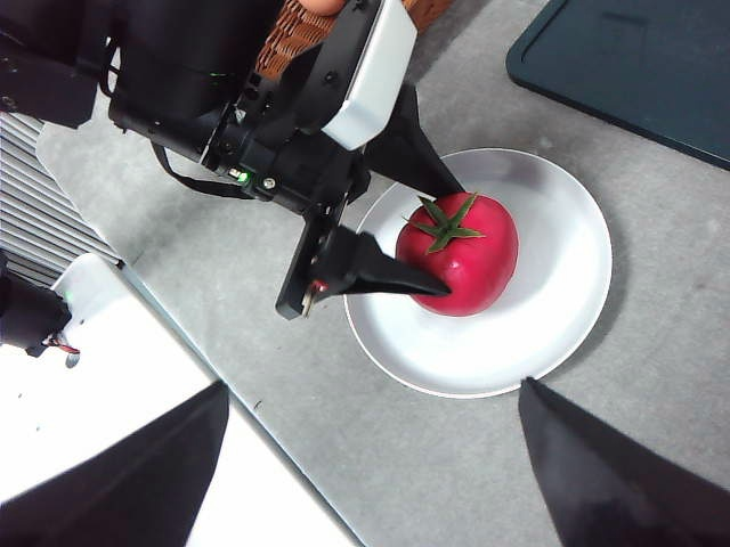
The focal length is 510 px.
Operator: Should the hand be moved left or right to match up with the glossy red tomato @ (460, 238)? Use a full sentence.
Robot: To reach the glossy red tomato @ (460, 238), the hand has to go right.
Operator: From fingertips to the white plate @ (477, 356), what's the distance? Give it in mm. Use a full sentence.
Robot: Measured at the fingertips, my distance to the white plate is 230 millimeters.
Operator: So how far away from us is the glossy red tomato @ (460, 238) in this picture? Give it in mm. Use a full sentence.
Robot: Looking through the camera, the glossy red tomato @ (460, 238) is about 293 millimeters away.
